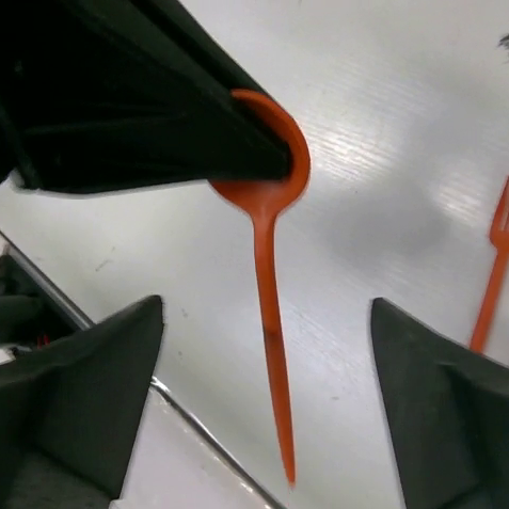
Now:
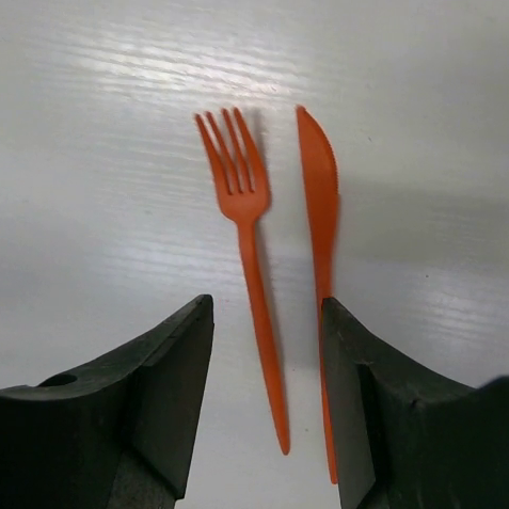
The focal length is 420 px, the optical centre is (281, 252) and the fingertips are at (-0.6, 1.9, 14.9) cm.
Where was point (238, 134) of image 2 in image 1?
out of view
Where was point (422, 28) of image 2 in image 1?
out of view
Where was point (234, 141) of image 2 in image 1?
out of view
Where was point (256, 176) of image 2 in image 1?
out of view
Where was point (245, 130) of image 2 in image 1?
out of view
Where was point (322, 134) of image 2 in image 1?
out of view
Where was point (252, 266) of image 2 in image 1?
[496, 281]
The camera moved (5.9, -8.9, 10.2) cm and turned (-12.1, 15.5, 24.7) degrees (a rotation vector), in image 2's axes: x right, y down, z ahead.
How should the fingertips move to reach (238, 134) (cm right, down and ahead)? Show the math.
Match in image 1: out of view, so can't triangulate
Depth by eye ≈ 16.9 cm
Right of the camera = (x − centre x) × depth / focal length = (238 − 281) × 16.9 / 420 = -1.7 cm
Down from the camera = (y − centre y) × depth / focal length = (134 − 252) × 16.9 / 420 = -4.7 cm
Offset = (right, down, depth) − fingertips = (-1.7, -4.7, 16.9) − (-0.6, 1.9, 14.9) = (-1.1, -6.6, 2.0) cm
Between the fingers? no
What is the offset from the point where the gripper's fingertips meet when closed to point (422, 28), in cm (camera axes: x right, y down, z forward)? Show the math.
Match in image 1: out of view, so can't triangulate
Depth by eye ≈ 14.7 cm
Right of the camera = (x − centre x) × depth / focal length = (422 − 281) × 14.7 / 420 = 4.9 cm
Down from the camera = (y − centre y) × depth / focal length = (28 − 252) × 14.7 / 420 = -7.8 cm
Offset = (right, down, depth) − fingertips = (4.9, -7.8, 14.7) − (-0.6, 1.9, 14.9) = (5.5, -9.7, -0.2) cm
Between the fingers? no
